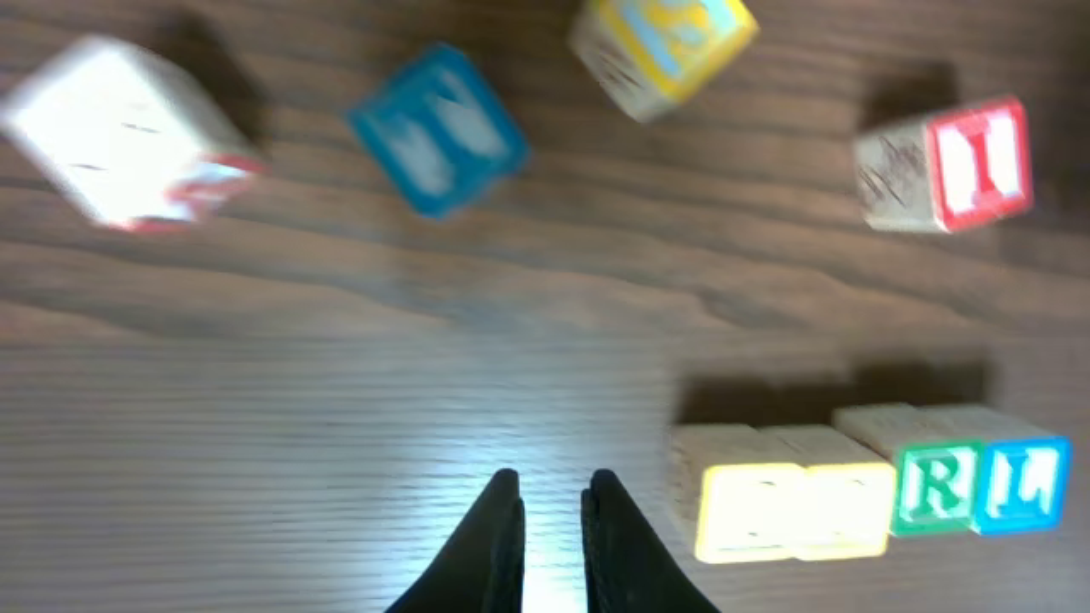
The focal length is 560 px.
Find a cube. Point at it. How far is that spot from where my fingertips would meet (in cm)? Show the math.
Where the fingertips would meet: at (542, 503), depth ≈ 9.5 cm
Cube: at (940, 162), depth ≈ 14.9 cm
Ahead = object depth - fingertip depth = 14.9 - 9.5 = 5.4 cm
Right of the fingertips ≈ 10.8 cm
Down from the fingertips ≈ -7.3 cm
Straight-line distance = √(ahead² + right² + down²) = √(5.4² + 10.8² + (-7.3)²) = 14.1 cm
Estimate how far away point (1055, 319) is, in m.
0.198
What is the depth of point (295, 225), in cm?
15.6
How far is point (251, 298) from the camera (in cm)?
15.7
